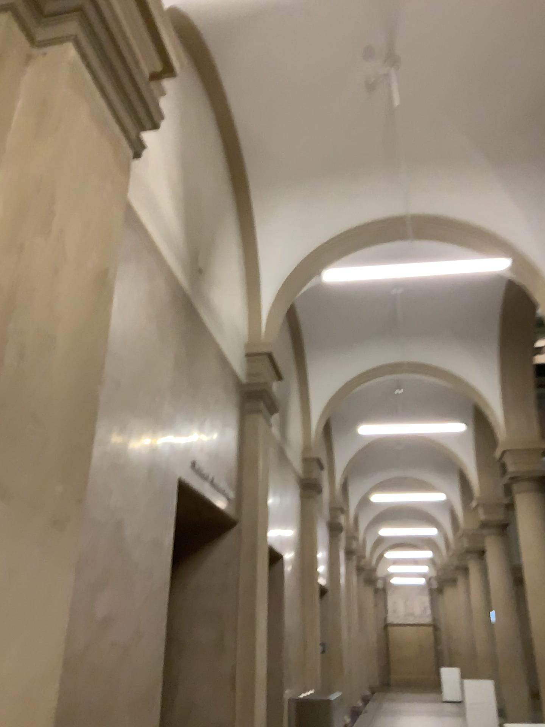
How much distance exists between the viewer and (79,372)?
240 centimetres

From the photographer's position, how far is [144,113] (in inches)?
124

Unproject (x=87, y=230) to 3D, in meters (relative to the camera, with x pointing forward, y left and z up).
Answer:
(2.56, 0.78, 0.55)

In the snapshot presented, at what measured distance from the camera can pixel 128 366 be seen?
372cm

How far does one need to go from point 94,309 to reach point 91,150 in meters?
0.71

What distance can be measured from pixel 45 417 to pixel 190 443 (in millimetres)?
2548

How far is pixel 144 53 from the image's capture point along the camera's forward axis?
324 centimetres

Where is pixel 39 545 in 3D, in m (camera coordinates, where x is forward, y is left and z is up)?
(2.05, 0.79, -0.62)

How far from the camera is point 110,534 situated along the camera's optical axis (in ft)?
11.0

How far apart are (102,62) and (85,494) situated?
6.52 feet

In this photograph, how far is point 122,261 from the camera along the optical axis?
3.81 meters

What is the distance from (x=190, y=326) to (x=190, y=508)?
4.71 feet

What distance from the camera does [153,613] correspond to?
154 inches

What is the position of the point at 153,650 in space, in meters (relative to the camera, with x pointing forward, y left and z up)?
(3.88, 0.76, -1.83)

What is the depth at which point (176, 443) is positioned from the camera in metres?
4.41

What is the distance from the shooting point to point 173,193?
467 cm
